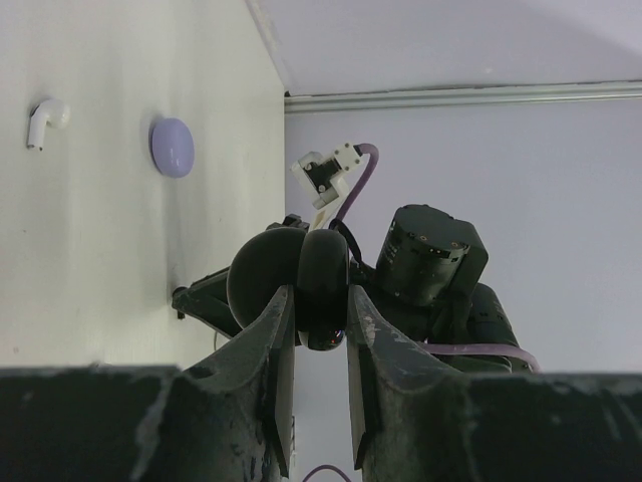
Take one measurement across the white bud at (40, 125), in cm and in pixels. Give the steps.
True size ≈ 2.7 cm
Endpoints: (27, 139), (64, 102)
Size in the image = √((64 − 27)² + (139 − 102)²) = 52 px
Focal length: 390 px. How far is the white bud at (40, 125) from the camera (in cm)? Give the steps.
Distance from the camera = focal length × true size ÷ size in the image = 390 × 2.7 ÷ 52 = 20.2 cm
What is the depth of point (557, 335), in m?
0.85
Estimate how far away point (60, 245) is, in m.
0.21
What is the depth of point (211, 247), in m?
0.43
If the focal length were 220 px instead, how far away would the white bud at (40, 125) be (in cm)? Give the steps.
Distance from the camera = focal length × true size ÷ size in the image = 220 × 2.7 ÷ 52 = 11.4 cm
